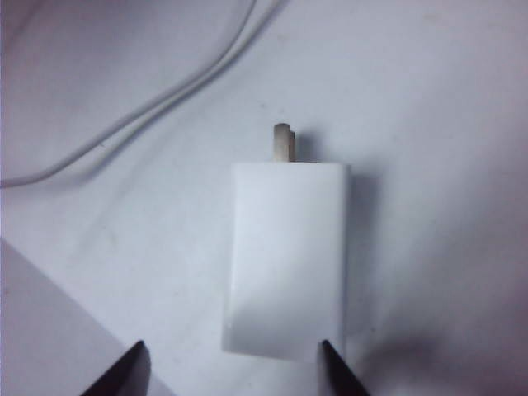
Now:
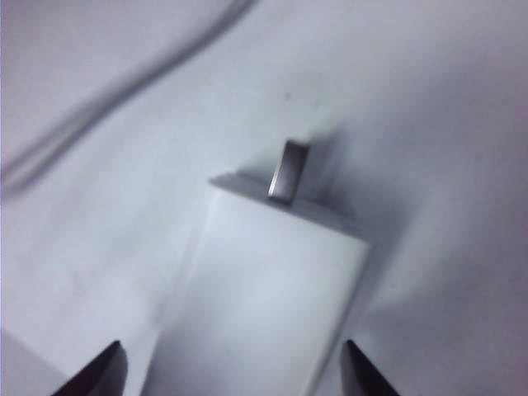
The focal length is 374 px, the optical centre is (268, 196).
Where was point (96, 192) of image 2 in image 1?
[133, 178]
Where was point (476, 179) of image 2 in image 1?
[387, 155]
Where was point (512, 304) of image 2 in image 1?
[426, 246]
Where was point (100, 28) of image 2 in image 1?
[142, 76]
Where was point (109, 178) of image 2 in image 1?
[142, 168]
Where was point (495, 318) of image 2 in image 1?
[415, 258]
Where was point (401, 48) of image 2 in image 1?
[328, 74]
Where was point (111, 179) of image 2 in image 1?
[143, 169]
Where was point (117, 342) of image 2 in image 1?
on the gripper
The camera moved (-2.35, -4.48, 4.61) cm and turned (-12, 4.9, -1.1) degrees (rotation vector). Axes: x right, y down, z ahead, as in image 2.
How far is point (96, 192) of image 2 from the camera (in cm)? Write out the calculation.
Same point in image 1: (133, 178)
Lens distortion: small
Corrected for the turn = (133, 178) rotated by (12, -4.9, 1.1) degrees = (91, 92)
Shift in y = 92 - 192 = -100 px
Pixels from centre = 92 - 196 = -104 px
Depth = (focal length · move down - pixels from centre · move ahead) / shift = (374 · (-4.48) - (-104) · 4.61) / (-100) = (-1675.52 - (-479.44)) / (-100) = -1196.08 / (-100) = 12.0 cm
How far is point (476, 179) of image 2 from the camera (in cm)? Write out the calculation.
Same point in image 1: (387, 155)
Lens distortion: small
Corrected for the turn = (387, 155) rotated by (12, -4.9, 1.1) degrees = (359, 77)
Shift in x = 359 - 476 = -117 px
Pixels from centre = 359 - 268 = 91 px
Depth = (focal length · move right - pixels from centre · move ahead) / shift = (374 · (-2.35) - 91 · 4.61) / (-117) = (-878.9 - 419.51) / (-117) = -1298.41 / (-117) = 11.1 cm
